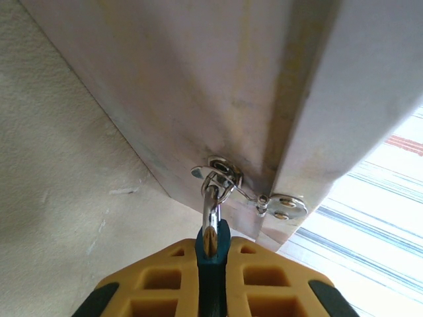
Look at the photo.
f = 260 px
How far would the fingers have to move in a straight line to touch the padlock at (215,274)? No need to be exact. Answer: Around 2 cm to the padlock at (215,274).
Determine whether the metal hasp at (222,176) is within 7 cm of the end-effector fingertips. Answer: Yep.
